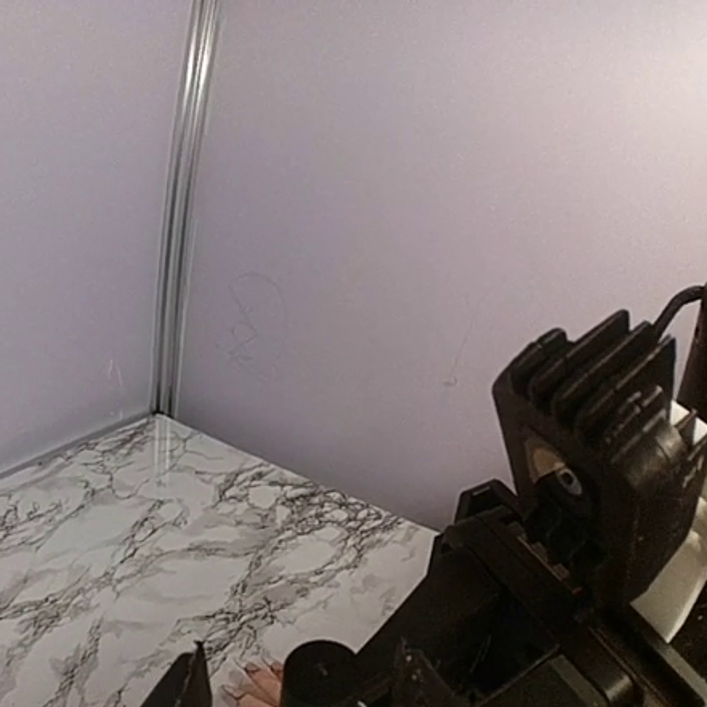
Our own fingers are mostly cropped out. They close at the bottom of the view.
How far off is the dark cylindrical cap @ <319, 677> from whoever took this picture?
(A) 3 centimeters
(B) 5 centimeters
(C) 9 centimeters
C
